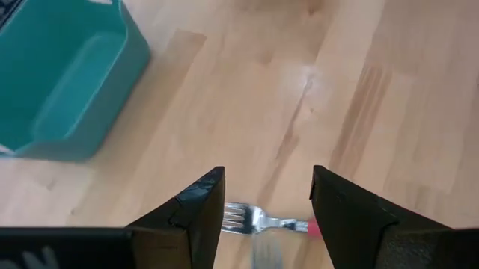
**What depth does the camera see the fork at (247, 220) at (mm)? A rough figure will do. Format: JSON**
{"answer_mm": 215}

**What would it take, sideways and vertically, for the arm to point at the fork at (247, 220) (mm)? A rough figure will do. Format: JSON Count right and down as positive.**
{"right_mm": -5, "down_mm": 88}

